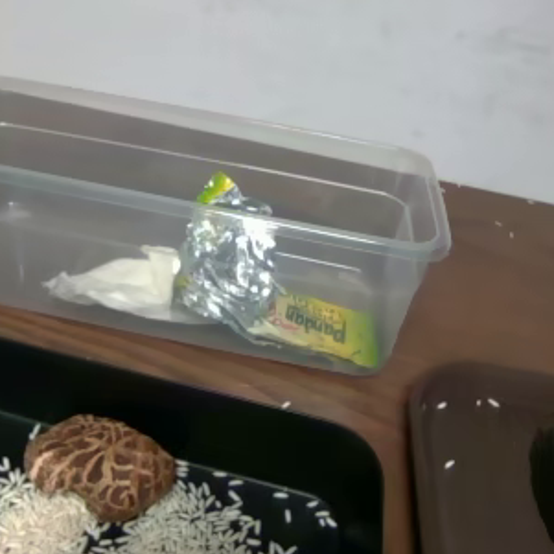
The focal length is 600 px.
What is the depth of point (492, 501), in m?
0.287
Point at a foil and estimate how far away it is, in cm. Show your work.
Location: (225, 286)
Opposite edges: (180, 252), (274, 262)
Apparent size = sqrt((274 - 180)^2 + (262 - 252)^2) = 95 px
True size ≈ 5.0 cm
Distance from the camera = focal length * true size / apparent size = 600 * 5.0 / 95 = 31.6 cm
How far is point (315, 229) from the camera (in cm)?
29.8
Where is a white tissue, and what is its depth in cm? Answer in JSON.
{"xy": [127, 286], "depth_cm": 34.1}
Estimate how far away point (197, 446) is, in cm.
28.2
